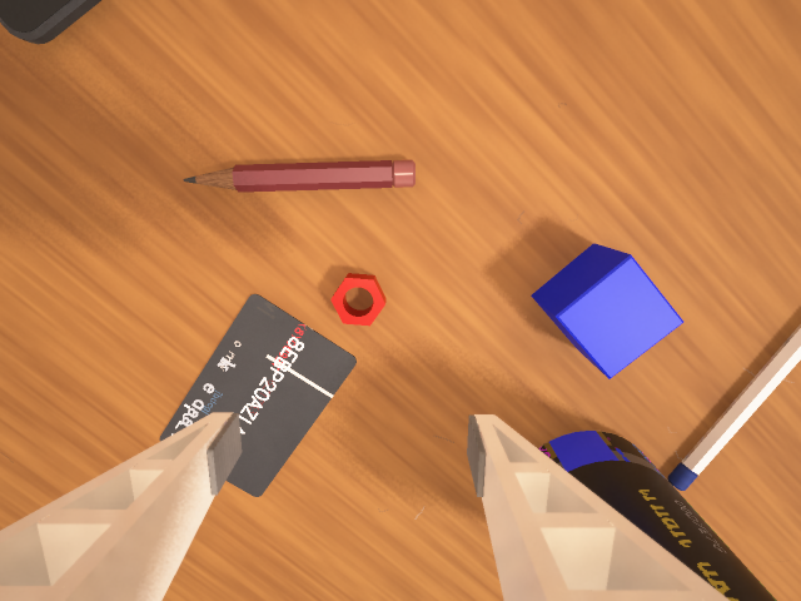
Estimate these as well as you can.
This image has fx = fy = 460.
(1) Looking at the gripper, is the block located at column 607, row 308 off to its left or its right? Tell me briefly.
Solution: Relative to the gripper, the block located at column 607, row 308 is on the right.
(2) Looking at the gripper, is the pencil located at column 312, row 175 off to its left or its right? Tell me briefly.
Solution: Relative to the gripper, the pencil located at column 312, row 175 is on the left.
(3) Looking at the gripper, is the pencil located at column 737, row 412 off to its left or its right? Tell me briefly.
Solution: Relative to the gripper, the pencil located at column 737, row 412 is on the right.
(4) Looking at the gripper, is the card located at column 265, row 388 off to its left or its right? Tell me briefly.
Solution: Relative to the gripper, the card located at column 265, row 388 is on the left.
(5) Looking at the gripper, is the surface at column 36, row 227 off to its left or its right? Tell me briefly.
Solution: Relative to the gripper, the surface at column 36, row 227 is on the left.
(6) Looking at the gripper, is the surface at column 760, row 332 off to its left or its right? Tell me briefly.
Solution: Relative to the gripper, the surface at column 760, row 332 is on the right.
